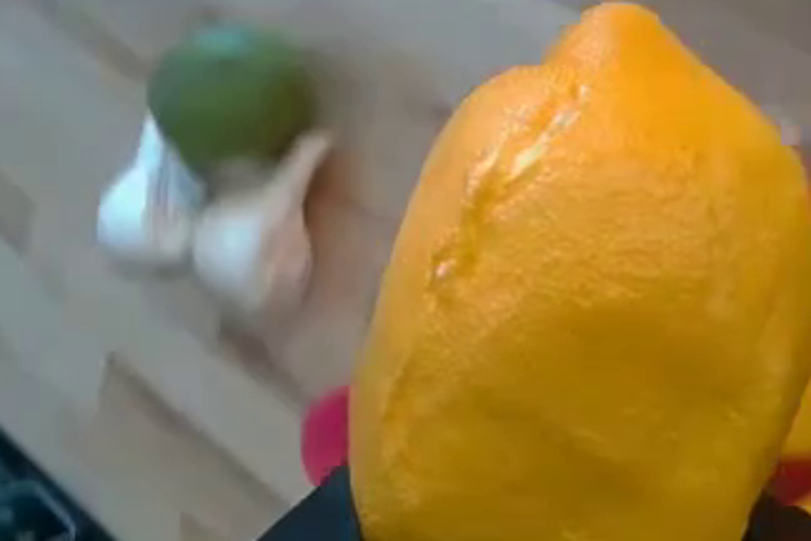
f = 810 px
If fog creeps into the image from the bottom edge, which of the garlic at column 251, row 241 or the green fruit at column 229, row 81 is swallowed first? the garlic
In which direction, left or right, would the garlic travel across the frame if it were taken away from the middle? left
